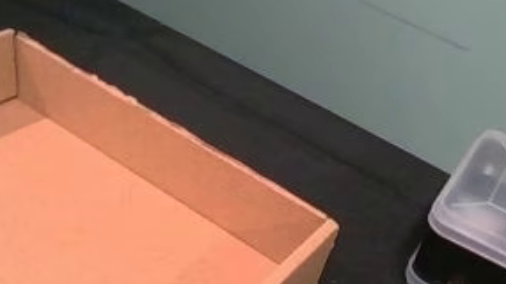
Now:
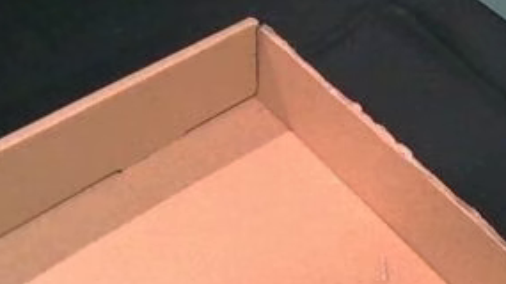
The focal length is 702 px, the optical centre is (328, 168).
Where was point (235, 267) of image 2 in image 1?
[6, 200]
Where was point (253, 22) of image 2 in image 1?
[10, 31]
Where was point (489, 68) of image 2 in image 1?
[202, 77]
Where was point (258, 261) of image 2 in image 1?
[25, 195]
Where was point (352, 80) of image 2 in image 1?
hidden
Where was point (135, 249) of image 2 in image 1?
out of view
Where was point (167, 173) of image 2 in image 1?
out of view
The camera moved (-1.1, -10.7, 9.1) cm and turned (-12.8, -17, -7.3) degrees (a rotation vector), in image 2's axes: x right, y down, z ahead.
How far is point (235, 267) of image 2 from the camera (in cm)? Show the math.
Match in image 1: (6, 200)
Lens distortion: small
With the camera's turn undone = (6, 200) rotated by (12.8, 17, 7.3) degrees = (239, 19)
Parallax in y = 19 - 267 = -248 px
Pixels from centre = 19 - 168 = -149 px
Depth = (focal length * move down - pixels from centre * move ahead) / parallax = (702 * (-10.7) - (-149) * 9.1) / (-248) = (-7511.4 - (-1355.9)) / (-248) = -6155.5 / (-248) = 24.8 cm
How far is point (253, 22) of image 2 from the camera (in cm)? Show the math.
Match in image 1: (10, 31)
Lens distortion: small
With the camera's turn undone = (10, 31) rotated by (12.8, 17, 7.3) degrees = (253, -151)
Parallax in y = -151 - 22 = -173 px
Pixels from centre = -151 - 168 = -319 px
Depth = (focal length * move down - pixels from centre * move ahead) / parallax = (702 * (-10.7) - (-319) * 9.1) / (-173) = (-7511.4 - (-2902.9)) / (-173) = -4608.5 / (-173) = 26.6 cm
